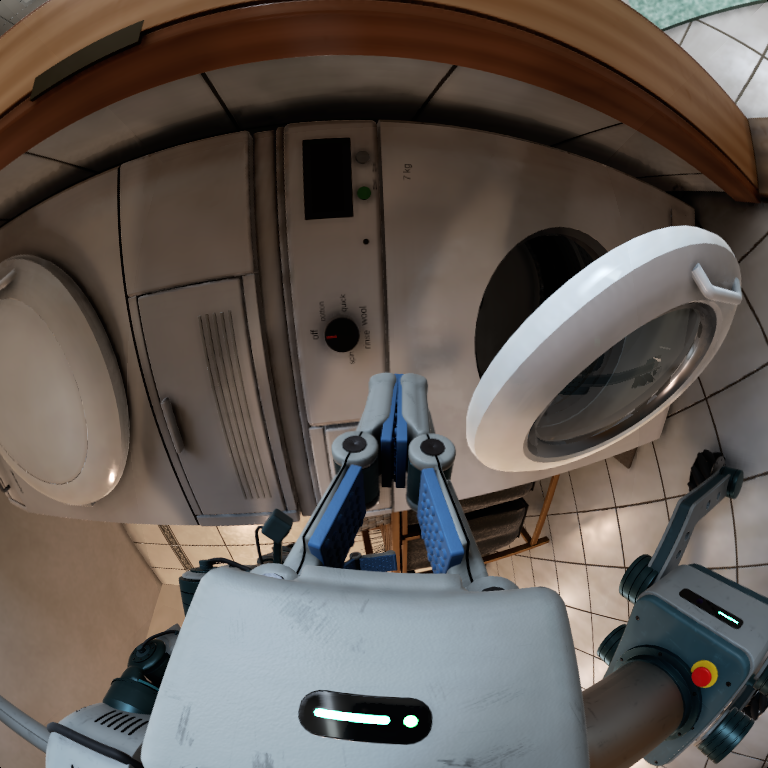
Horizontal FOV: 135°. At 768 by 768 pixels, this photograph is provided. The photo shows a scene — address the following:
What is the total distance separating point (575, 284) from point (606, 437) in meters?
0.35

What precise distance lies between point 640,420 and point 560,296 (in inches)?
14.48

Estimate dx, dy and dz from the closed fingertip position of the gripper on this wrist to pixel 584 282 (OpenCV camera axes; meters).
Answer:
(0.141, -0.087, 0.065)

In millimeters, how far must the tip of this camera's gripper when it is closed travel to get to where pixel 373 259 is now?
274

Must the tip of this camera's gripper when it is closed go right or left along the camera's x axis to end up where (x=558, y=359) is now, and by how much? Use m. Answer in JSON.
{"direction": "right", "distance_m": 0.132}

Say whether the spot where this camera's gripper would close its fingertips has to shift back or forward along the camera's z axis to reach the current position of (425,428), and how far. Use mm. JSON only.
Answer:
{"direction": "back", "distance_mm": 26}

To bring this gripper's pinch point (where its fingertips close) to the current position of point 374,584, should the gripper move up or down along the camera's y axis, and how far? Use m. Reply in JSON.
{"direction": "down", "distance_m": 0.025}

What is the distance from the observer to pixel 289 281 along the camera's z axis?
36.0cm

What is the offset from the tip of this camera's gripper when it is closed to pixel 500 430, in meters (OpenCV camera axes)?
(0.110, 0.034, 0.173)

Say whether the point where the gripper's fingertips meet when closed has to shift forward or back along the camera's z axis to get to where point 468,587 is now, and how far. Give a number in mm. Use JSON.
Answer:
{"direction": "back", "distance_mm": 76}

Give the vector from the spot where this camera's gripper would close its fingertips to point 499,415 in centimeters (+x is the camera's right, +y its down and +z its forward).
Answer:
(10.2, 1.7, 15.6)

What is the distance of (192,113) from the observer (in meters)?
0.25

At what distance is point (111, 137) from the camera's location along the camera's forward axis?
0.728 feet

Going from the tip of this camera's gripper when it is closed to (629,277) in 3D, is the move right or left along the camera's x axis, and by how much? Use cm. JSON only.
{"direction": "right", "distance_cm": 17.3}

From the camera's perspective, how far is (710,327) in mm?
250

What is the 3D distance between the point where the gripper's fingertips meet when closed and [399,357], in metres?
0.28

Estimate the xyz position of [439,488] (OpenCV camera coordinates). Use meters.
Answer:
(0.015, 0.029, 0.086)

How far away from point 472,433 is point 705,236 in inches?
12.16

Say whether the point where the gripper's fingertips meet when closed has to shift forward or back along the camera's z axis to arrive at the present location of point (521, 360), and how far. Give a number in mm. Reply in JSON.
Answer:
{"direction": "forward", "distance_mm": 108}

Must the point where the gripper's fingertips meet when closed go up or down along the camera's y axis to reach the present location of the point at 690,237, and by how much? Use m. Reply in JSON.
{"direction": "up", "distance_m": 0.132}
